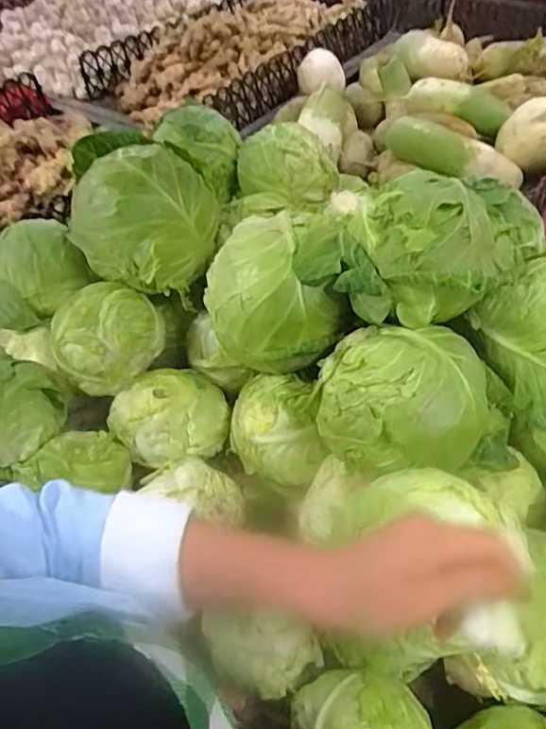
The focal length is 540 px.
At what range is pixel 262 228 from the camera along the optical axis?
603mm

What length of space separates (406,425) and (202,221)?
1.242ft

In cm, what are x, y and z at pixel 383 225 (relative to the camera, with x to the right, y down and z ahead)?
(11.3, -13.9, 54.2)

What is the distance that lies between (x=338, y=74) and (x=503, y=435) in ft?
2.982

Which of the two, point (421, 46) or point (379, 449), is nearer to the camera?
point (379, 449)

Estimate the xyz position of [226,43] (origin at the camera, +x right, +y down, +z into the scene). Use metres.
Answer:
(-0.115, -0.812, 1.402)

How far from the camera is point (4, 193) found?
1128mm

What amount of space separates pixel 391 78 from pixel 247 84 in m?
0.343

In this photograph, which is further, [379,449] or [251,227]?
[251,227]

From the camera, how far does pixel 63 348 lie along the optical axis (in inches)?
26.52

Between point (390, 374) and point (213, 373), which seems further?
point (213, 373)

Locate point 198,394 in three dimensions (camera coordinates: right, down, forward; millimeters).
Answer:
(-91, 38, 681)

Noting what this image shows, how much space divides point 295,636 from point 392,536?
0.231 metres

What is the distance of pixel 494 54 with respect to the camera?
1305 mm

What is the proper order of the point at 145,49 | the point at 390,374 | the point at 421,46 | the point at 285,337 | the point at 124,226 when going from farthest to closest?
the point at 145,49 > the point at 421,46 > the point at 124,226 > the point at 285,337 > the point at 390,374

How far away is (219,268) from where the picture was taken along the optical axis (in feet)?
2.004

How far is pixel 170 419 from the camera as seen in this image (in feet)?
2.186

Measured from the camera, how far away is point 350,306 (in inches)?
23.47

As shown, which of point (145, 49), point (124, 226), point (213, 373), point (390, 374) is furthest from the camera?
point (145, 49)

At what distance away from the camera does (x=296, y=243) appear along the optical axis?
57.0cm

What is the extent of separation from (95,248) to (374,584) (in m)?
0.530

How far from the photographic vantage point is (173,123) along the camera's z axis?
0.874m

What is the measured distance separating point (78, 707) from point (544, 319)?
514 mm
